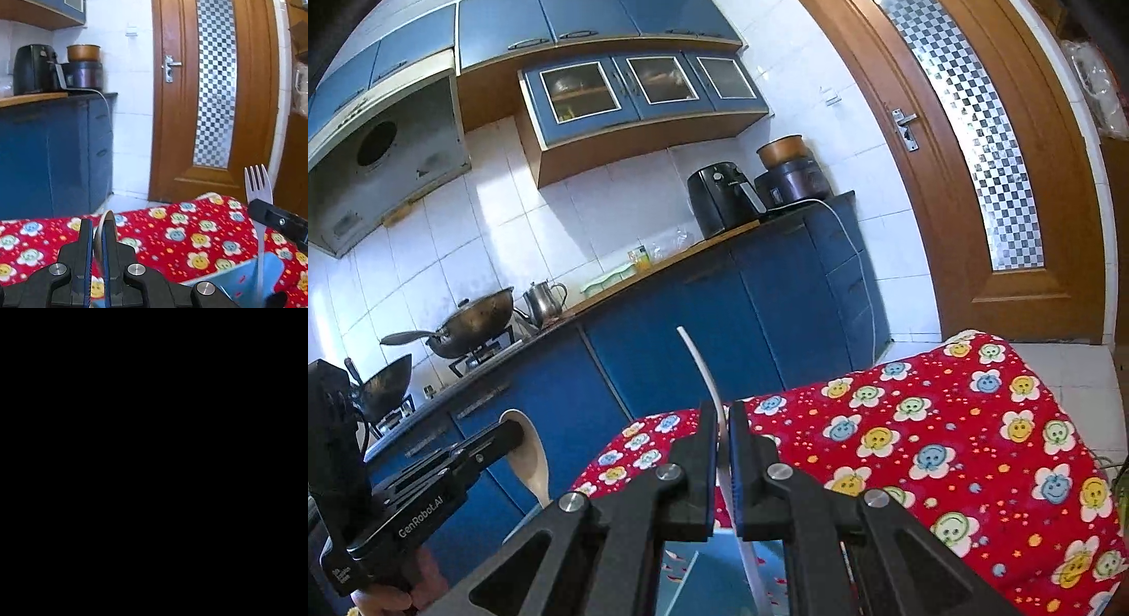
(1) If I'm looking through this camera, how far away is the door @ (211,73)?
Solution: 136 cm
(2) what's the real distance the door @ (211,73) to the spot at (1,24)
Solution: 134 cm
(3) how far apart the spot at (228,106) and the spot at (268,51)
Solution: 50 cm
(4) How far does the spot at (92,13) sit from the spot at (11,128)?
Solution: 121 cm
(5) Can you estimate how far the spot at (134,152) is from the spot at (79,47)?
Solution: 82 cm
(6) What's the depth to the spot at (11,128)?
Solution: 61 cm
